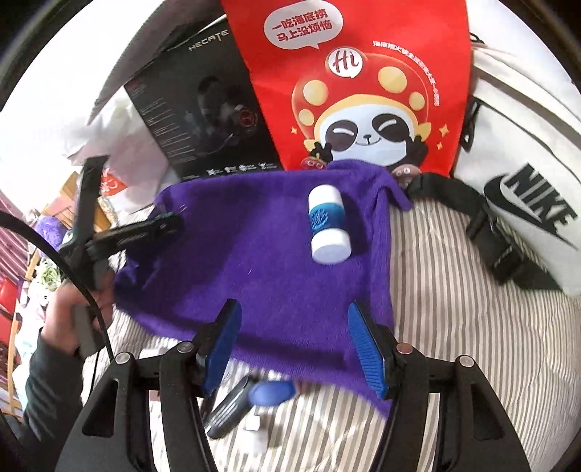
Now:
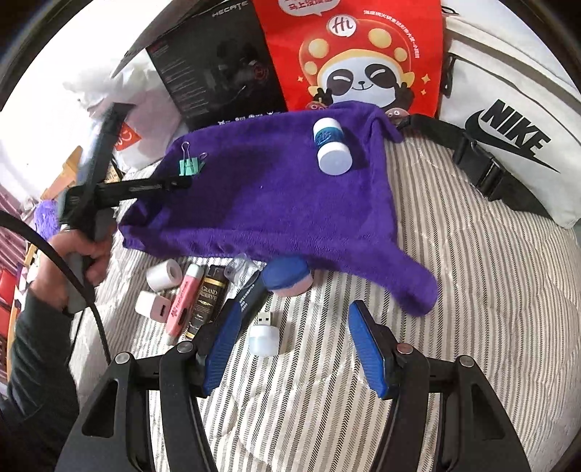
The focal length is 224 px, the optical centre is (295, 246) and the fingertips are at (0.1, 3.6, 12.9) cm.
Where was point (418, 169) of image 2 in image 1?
[426, 249]
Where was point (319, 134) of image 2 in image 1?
[315, 212]
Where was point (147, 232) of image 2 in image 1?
[138, 298]
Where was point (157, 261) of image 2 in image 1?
[148, 336]
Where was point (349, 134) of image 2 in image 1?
[349, 204]
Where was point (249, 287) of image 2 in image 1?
[238, 392]
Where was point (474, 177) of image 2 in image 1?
[488, 261]
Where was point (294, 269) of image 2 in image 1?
[280, 393]
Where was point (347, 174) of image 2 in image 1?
[345, 263]
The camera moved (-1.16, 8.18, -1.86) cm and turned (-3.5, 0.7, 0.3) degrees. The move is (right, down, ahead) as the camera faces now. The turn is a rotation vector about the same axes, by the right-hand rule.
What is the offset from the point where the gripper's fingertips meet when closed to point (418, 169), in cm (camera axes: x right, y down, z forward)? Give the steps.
In image 1: (426, 249)
Lens distortion: too large to triangulate
Estimated depth ≈ 22.3 cm
Right of the camera ≈ 14.5 cm
Down from the camera ≈ -9.1 cm
Offset = (right, down, depth) - fingertips = (14.5, -9.1, 22.3) - (0.1, 3.6, 12.9) = (14.4, -12.7, 9.4) cm
Would the fingertips close on that exact spot? no
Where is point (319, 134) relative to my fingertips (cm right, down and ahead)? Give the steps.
In image 1: (315, 212)
Lens distortion: too large to triangulate
Estimated depth ≈ 23.2 cm
Right of the camera ≈ 2.8 cm
Down from the camera ≈ -12.9 cm
Offset = (right, down, depth) - fingertips = (2.8, -12.9, 23.2) - (0.1, 3.6, 12.9) = (2.7, -16.5, 10.3) cm
Would the fingertips close on that exact spot? no
